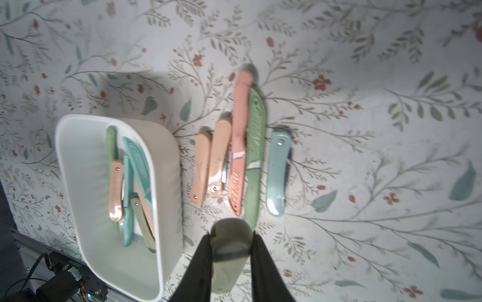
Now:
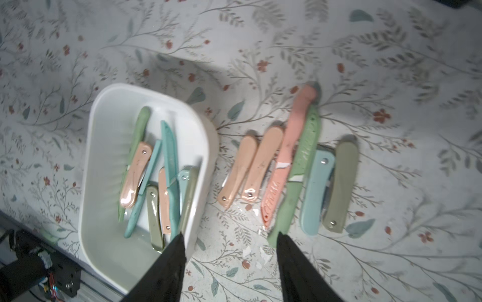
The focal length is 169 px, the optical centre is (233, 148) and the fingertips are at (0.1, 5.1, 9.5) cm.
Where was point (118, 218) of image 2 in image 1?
[114, 231]
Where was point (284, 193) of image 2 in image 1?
[247, 181]
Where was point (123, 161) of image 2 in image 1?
[105, 180]
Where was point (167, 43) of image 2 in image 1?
[112, 61]
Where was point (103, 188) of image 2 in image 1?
[93, 207]
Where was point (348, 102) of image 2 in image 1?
[285, 76]
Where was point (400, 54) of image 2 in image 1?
[327, 10]
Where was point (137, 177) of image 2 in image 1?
[118, 192]
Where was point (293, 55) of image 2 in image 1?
[223, 42]
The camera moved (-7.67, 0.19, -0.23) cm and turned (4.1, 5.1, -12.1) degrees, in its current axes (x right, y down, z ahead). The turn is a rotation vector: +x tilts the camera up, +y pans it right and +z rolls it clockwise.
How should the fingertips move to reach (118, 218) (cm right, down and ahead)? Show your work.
In image 1: (114, 231)
Lens distortion: small
Without the rotation = (114, 231) rotated by (-4.1, -5.1, 12.1) degrees = (67, 222)
Shift in x = 67 - 118 = -51 px
Pixels from centre = 67 - 233 = -166 px
Depth = (focal length * move right - pixels from centre * move ahead) / shift = (169 * (-7.67) - (-166) * (-0.23)) / (-51) = (-1296.23 - 38.18) / (-51) = -1334.41 / (-51) = 26.2 cm
Right of the camera ≈ -17.7 cm
Down from the camera ≈ 10.2 cm
From the fingertips = (right, down, depth) - fingertips = (-17.7, 10.2, 26.2) - (0.1, 5.1, 9.5) = (-17.8, 5.1, 16.7) cm
Between the fingers? no
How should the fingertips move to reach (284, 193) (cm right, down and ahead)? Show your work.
In image 1: (247, 181)
Lens distortion: small
Without the rotation = (247, 181) rotated by (-4.1, -5.1, 12.1) degrees = (224, 194)
Shift in x = 224 - 284 = -60 px
Pixels from centre = 224 - 233 = -9 px
Depth = (focal length * move right - pixels from centre * move ahead) / shift = (169 * (-7.67) - (-9) * (-0.23)) / (-60) = (-1296.23 - 2.07) / (-60) = -1298.3 / (-60) = 21.6 cm
Right of the camera ≈ 6.5 cm
Down from the camera ≈ 5.4 cm
From the fingertips = (right, down, depth) - fingertips = (6.5, 5.4, 21.6) - (0.1, 5.1, 9.5) = (6.4, 0.3, 12.1) cm
Between the fingers? no
